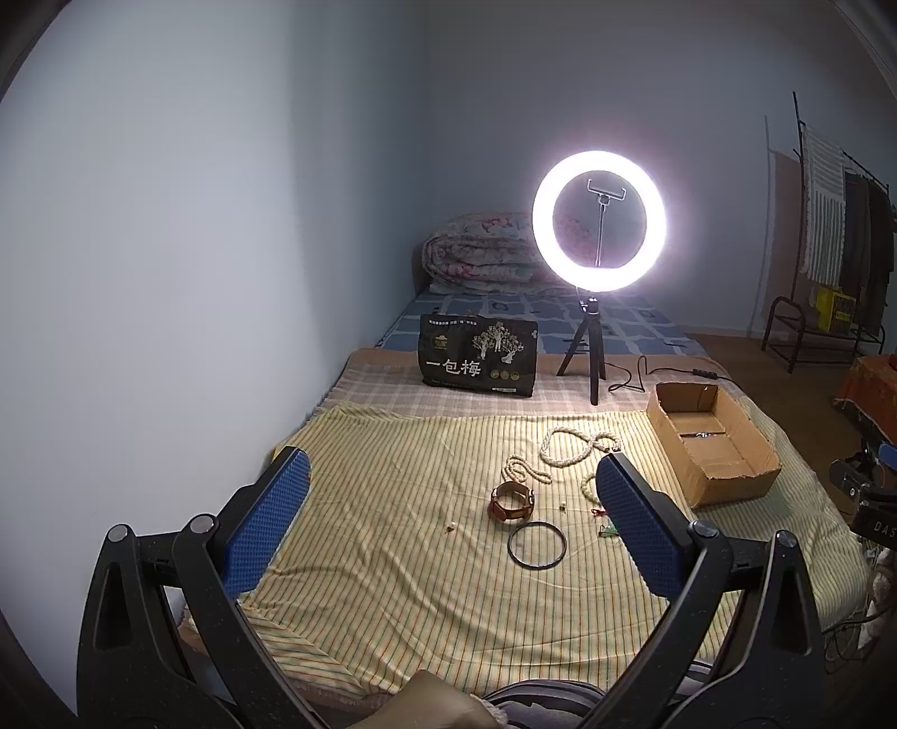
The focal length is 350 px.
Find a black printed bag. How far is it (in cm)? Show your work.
Pixel: (468, 353)
Endpoints: (418, 348), (535, 359)
Size in the image = √((535 − 418)² + (359 − 348)²) = 118 px
Real size ≈ 23.6 cm
Distance from the camera = focal length × real size ÷ size in the image = 350 × 23.6 ÷ 118 = 70.0 cm
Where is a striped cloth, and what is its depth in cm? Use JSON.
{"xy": [369, 596], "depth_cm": 30.2}
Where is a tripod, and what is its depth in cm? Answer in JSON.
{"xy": [590, 322], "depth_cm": 64.0}
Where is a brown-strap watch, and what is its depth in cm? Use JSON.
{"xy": [515, 489], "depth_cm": 44.4}
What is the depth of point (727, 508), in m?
0.34
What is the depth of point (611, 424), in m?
0.56
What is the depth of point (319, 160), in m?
0.59
